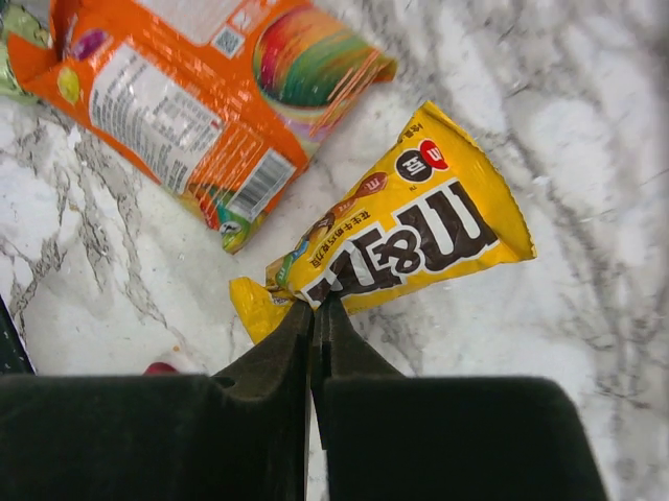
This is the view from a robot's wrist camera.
* **the surface at (395, 359) depth estimate:** 236 mm.
* **the surface at (32, 254) depth estimate:** 229 mm.
* **the surface at (451, 198) depth estimate:** 137 mm.
* **the surface at (227, 136) depth estimate:** 190 mm.
* **the surface at (118, 162) depth estimate:** 226 mm.
